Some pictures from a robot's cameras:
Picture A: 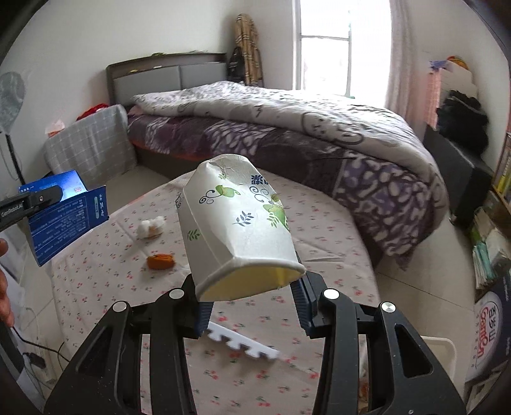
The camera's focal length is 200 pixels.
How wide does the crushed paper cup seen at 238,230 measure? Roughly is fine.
48 mm.

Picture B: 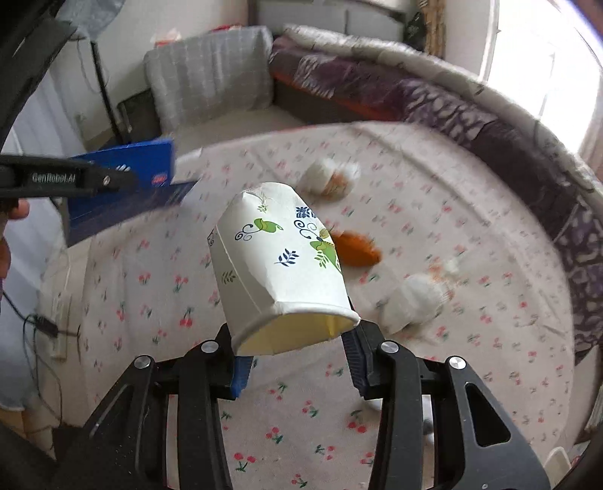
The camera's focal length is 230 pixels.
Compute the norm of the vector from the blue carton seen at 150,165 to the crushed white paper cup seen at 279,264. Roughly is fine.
162 mm.

